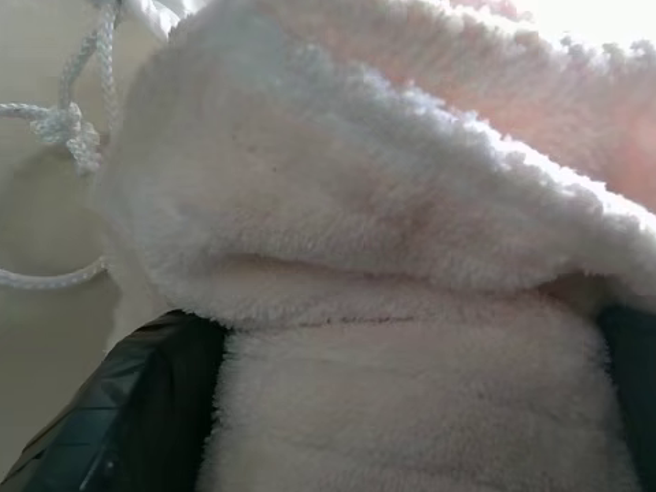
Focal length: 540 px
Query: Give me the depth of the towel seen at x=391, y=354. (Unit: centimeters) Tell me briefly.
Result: About 7 centimeters from the camera.
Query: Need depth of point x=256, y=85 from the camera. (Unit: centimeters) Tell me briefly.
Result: That's 7 centimeters.
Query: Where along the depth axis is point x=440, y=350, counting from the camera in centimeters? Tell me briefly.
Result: It's about 7 centimeters away.
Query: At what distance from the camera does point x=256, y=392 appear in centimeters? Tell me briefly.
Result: 8 centimeters, roughly.
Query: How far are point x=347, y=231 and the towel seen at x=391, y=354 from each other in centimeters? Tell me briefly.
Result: About 2 centimeters, straight-line.
